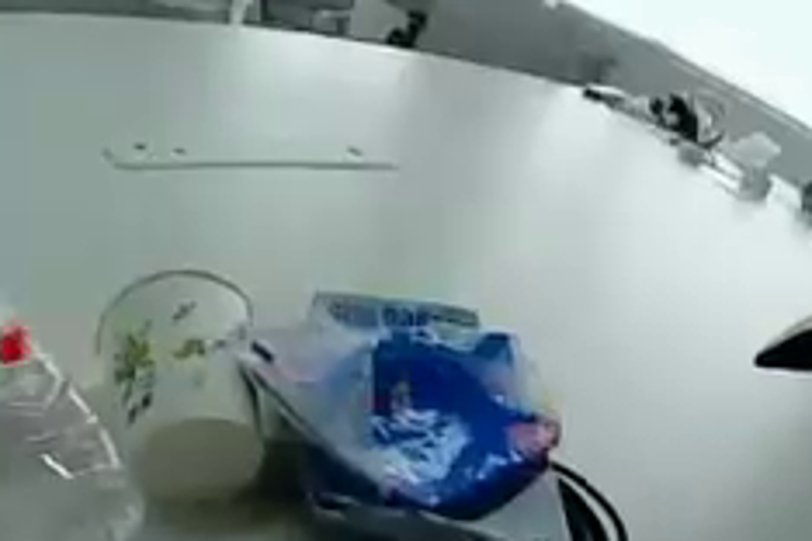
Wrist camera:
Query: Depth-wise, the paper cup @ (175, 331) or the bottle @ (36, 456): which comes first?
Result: bottle
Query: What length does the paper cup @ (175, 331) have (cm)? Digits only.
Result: 9.8
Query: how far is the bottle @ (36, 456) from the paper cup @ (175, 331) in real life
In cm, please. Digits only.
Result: 8.0
